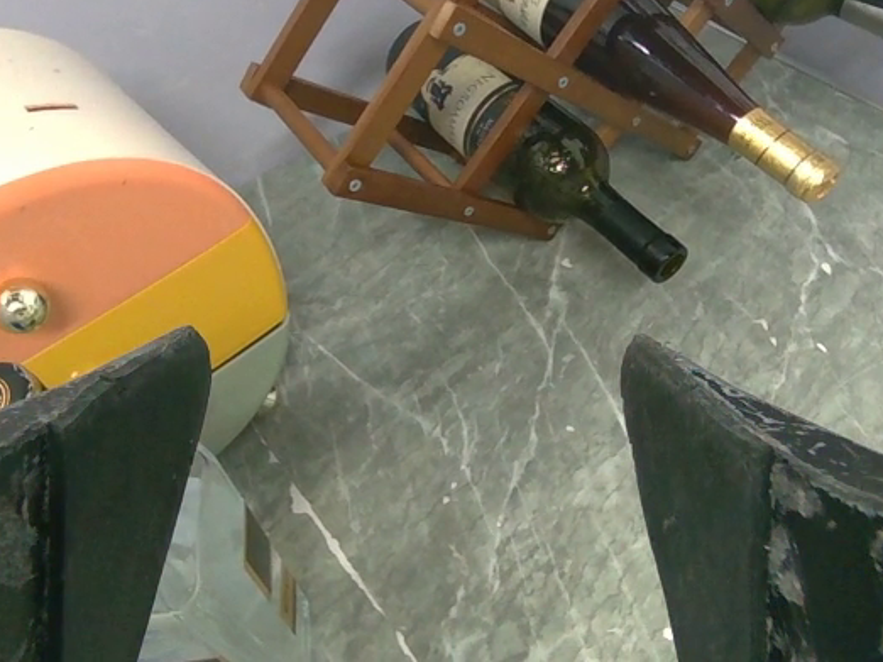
Prompt: If the two objects switched spots, which would shift right in the camera's view, the gold cap at (765, 144) or the dark bottle at (552, 171)?
A) the gold cap
B) the dark bottle
Response: B

Prompt: If the dark bottle at (552, 171) rolls and bumps the gold cap at (765, 144), does the gold cap at (765, 144) get pushed right or left as the camera sees it?
A) right
B) left
Response: A

